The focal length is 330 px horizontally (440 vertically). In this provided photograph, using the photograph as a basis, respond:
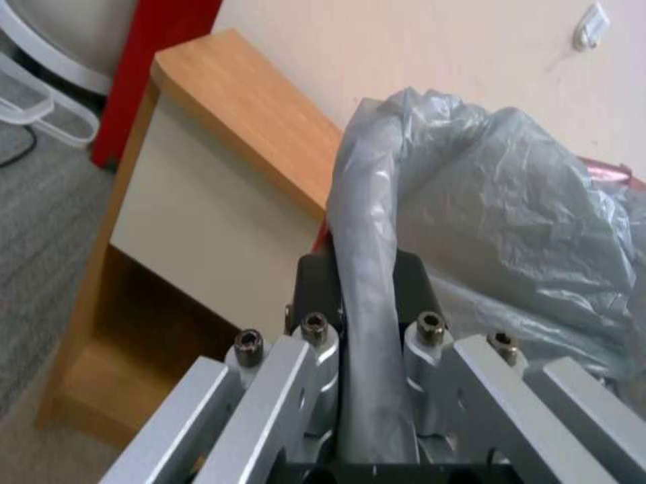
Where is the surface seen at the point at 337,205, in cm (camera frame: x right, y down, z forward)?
(0.5, -0.9, 10.8)

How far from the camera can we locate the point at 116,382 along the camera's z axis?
47.6cm

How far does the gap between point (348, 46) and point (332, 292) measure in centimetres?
57.9

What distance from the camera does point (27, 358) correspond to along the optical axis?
0.486 metres

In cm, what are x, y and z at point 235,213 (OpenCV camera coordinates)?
(-8.9, -2.1, 33.7)

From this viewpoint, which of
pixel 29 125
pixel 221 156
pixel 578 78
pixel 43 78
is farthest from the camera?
pixel 43 78

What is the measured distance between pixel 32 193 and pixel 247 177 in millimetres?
607

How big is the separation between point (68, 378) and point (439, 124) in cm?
53.1

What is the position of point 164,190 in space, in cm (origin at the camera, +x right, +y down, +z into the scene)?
(-15.8, -3.8, 32.6)

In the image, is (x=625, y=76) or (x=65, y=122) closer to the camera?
(x=625, y=76)

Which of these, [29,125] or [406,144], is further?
[29,125]

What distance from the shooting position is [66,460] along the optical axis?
1.457 ft

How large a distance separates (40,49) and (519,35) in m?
1.071

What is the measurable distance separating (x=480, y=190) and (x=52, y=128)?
0.967 meters

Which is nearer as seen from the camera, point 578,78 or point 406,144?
point 406,144

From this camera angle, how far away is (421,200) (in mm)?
140

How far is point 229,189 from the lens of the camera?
1.069ft

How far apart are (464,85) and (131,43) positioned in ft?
2.333

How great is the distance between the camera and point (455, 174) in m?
0.135

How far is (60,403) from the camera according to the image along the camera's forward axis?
437 millimetres

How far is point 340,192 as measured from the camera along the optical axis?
107 mm

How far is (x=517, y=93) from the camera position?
2.125ft

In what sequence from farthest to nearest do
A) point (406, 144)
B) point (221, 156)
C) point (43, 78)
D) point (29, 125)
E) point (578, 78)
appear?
point (43, 78)
point (29, 125)
point (578, 78)
point (221, 156)
point (406, 144)
